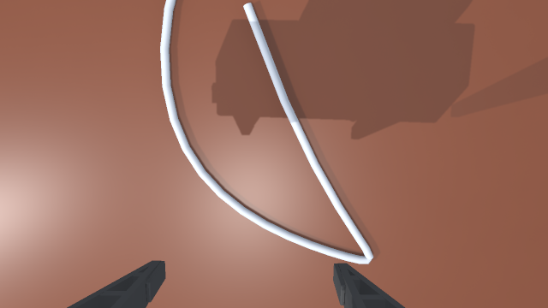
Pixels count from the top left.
[request] Give me the depth of the point at column 276, row 275.
[reply] About 237 mm.
[request] Give me the depth of the point at column 494, row 42.
[reply] About 200 mm.
[request] Give me the depth of the point at column 114, row 215.
[reply] About 238 mm.
[request] Give me the depth of the point at column 392, row 290.
[reply] About 233 mm.
[request] Give me the depth of the point at column 241, row 287.
[reply] About 241 mm.
[request] Give me the depth of the point at column 96, row 97.
[reply] About 223 mm.
[request] please estimate depth for the point at column 62, row 60
[reply] About 220 mm.
